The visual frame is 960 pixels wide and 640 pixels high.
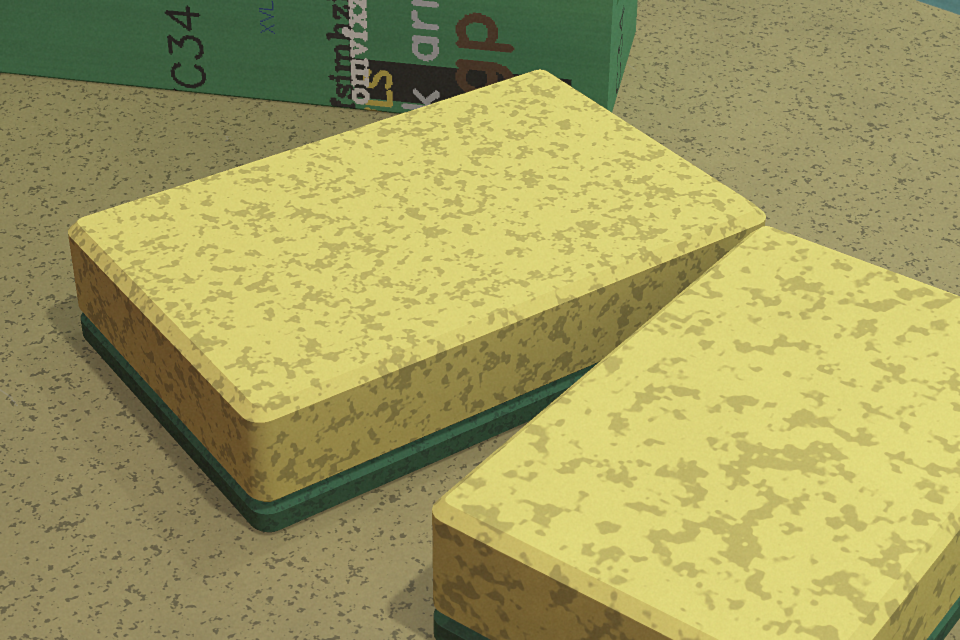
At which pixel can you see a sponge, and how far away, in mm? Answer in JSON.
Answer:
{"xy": [393, 287], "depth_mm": 326}

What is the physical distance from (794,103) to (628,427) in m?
0.17

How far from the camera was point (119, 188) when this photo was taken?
0.41 metres

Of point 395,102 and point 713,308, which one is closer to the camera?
point 713,308

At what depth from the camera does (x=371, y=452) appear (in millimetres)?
315

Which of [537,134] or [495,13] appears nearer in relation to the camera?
[537,134]

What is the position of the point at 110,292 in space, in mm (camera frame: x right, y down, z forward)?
(-68, -5, 334)

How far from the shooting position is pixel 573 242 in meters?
0.34

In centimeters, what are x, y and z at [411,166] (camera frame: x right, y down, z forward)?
(-1.4, -3.1, 36.1)

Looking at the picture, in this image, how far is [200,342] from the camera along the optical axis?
0.31 m

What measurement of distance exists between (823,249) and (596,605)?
101mm

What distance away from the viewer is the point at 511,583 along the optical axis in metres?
0.27

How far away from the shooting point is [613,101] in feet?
1.42

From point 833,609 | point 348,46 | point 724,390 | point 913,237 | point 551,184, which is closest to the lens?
point 833,609

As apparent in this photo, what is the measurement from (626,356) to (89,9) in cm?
19.2

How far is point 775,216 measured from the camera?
0.40 meters

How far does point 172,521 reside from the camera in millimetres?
314
